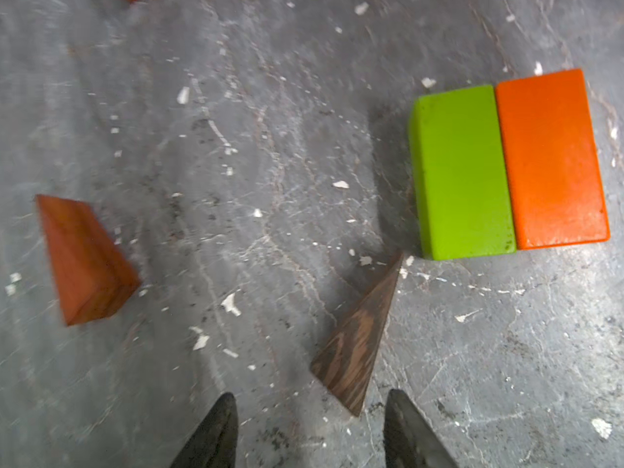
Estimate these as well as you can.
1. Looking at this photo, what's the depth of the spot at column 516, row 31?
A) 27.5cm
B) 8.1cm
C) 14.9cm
C)
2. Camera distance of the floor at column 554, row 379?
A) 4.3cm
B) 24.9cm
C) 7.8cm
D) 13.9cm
D)
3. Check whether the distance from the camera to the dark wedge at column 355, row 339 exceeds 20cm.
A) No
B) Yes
A)
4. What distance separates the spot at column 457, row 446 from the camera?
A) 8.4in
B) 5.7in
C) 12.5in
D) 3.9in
B)
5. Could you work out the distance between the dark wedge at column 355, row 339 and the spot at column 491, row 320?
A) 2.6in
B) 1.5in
A)
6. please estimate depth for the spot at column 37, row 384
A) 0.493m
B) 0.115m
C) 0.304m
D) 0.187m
D)
